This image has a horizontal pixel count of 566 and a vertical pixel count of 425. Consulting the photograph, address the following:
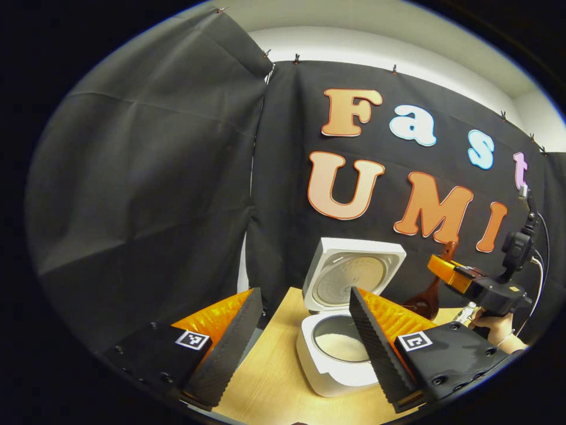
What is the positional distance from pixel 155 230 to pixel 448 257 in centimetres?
65.4

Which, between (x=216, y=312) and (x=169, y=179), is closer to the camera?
(x=216, y=312)

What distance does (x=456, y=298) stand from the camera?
1.911ft

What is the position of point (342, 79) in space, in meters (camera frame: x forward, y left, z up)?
(0.681, -0.267, 0.761)

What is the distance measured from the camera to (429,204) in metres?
0.614

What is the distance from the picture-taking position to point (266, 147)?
0.855 m

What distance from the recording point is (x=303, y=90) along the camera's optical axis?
29.91 inches

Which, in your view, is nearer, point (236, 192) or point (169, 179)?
point (169, 179)

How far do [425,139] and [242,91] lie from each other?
0.836m

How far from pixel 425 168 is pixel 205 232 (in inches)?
36.86

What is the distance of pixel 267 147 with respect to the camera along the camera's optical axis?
0.854m

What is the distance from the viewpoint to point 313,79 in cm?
73.2

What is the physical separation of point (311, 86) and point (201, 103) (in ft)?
1.895

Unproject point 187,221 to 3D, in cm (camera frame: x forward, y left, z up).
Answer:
(56.0, 31.5, -3.0)

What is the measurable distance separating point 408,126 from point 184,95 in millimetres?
870

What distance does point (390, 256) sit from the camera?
14.92 inches

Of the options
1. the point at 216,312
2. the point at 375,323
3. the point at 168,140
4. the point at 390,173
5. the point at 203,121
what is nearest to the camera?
the point at 375,323

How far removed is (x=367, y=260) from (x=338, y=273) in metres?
0.074

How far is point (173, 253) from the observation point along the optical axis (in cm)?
51.6

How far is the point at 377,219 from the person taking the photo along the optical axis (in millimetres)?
714

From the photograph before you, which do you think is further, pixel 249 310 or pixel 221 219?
pixel 221 219

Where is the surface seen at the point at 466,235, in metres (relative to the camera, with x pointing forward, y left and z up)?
(0.547, -0.829, -0.117)

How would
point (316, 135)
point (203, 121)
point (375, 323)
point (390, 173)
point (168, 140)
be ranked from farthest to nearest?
1. point (316, 135)
2. point (390, 173)
3. point (203, 121)
4. point (168, 140)
5. point (375, 323)
